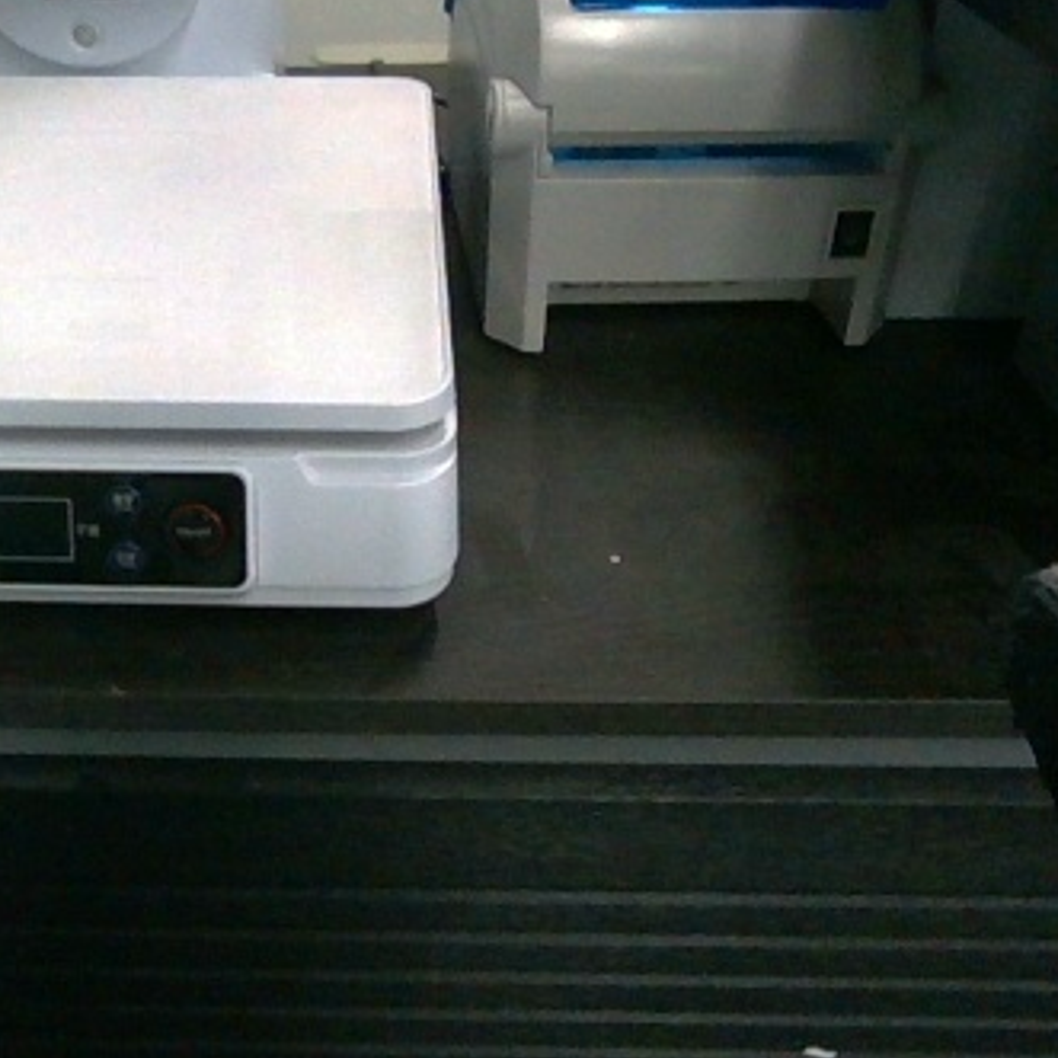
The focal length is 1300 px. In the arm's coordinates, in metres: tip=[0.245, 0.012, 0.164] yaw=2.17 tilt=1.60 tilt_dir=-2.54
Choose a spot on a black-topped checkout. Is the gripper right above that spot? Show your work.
Black-topped checkout: pixel (666, 807)
Spot straight below the gripper: below the image
Gap right in the image ≈ 0.088 m
Gap up in the image ≈ 0.210 m
Image right, in the arm's axes = (cos(yaw), sin(yaw)) = (cos(2.17), sin(2.17)) = (-0.564, 0.826)
Image up, in the arm's axes = (-sin(yaw), cos(yaw)) = (-0.826, -0.564)
Move = gap right × image right + gap up × image up = 0.088 × (-0.564, 0.826) + 0.210 × (-0.826, -0.564) = (-0.223, -0.046) m
Target = tip + move = (0.245, 0.012) + (-0.223, -0.046) = (0.022, -0.034) m
Distance to move = √((-0.223)² + (-0.046)²) = 0.228 m
Lined up (within 0.02 m)? 0.228 ≥ 0.02, so no
